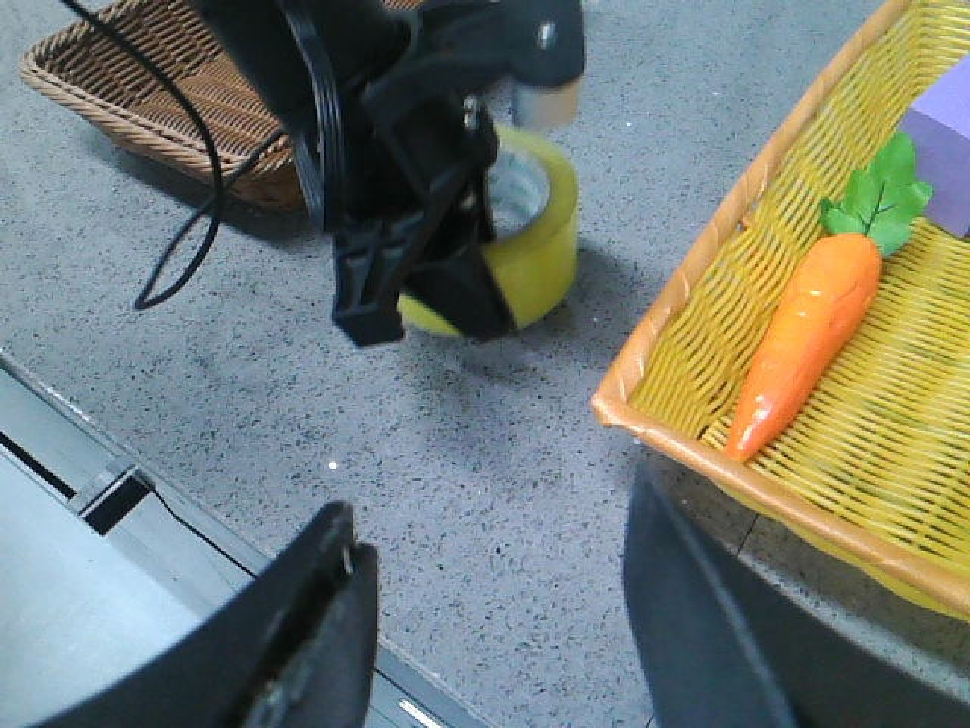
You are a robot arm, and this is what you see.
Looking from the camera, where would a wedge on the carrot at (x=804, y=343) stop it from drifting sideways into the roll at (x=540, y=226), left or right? left
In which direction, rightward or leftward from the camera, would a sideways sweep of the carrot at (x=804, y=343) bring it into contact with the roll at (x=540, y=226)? leftward
